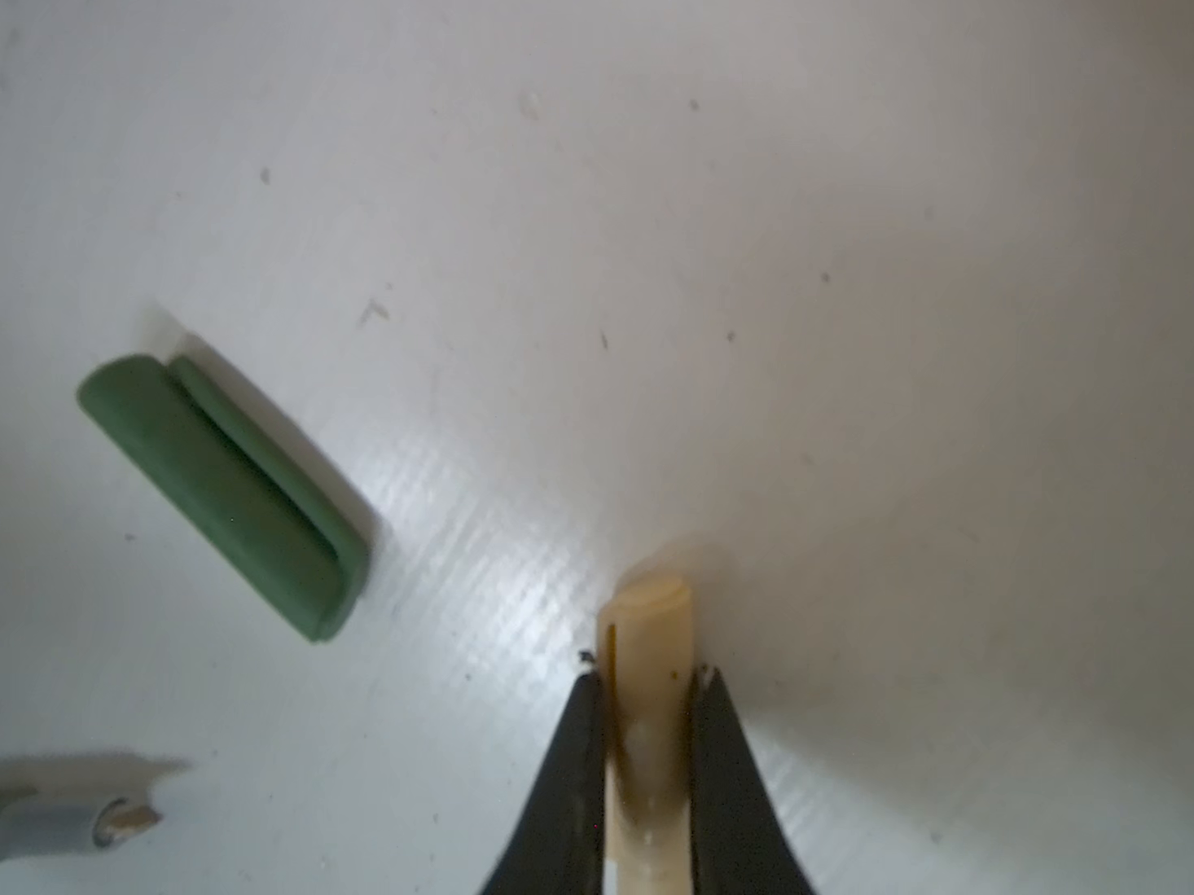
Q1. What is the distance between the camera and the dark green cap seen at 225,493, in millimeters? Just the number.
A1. 93

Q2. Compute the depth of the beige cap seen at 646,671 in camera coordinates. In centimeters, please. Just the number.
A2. 8.8

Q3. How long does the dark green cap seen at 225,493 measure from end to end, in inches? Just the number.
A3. 2.2

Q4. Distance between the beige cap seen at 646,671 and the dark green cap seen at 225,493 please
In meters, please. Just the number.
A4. 0.076

